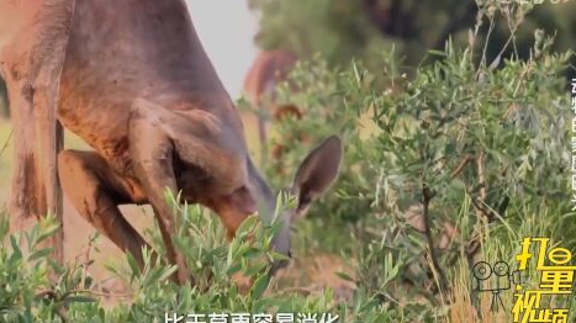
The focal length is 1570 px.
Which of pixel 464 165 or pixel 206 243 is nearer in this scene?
pixel 206 243

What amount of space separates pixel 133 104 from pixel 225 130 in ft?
1.35

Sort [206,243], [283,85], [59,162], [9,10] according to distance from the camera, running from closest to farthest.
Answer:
1. [206,243]
2. [9,10]
3. [59,162]
4. [283,85]

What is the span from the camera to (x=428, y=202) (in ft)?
21.5

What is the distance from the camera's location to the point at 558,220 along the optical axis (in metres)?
6.51

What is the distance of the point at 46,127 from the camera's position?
18.7 feet

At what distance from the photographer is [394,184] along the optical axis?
20.6 feet

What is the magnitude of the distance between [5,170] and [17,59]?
6252 millimetres

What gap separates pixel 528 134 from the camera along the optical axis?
6.30 metres

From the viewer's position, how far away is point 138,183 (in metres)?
6.62

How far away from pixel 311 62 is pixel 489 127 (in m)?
5.51

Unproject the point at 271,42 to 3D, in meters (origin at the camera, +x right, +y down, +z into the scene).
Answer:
(-0.23, -1.73, 22.76)

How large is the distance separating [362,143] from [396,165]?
2.08 metres

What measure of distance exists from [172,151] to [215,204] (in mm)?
400

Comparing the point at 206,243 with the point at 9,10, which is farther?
the point at 9,10

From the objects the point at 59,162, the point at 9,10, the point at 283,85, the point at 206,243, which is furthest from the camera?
the point at 283,85

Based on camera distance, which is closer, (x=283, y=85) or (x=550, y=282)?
(x=550, y=282)

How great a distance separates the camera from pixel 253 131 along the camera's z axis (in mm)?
15433

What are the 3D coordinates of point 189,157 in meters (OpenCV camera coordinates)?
(-0.40, -0.02, 6.41)

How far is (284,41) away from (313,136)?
13245mm

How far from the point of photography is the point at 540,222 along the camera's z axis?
20.5 ft

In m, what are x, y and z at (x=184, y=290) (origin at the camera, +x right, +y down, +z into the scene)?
(-0.29, 0.36, 4.34)

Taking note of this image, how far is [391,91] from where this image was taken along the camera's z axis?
641cm
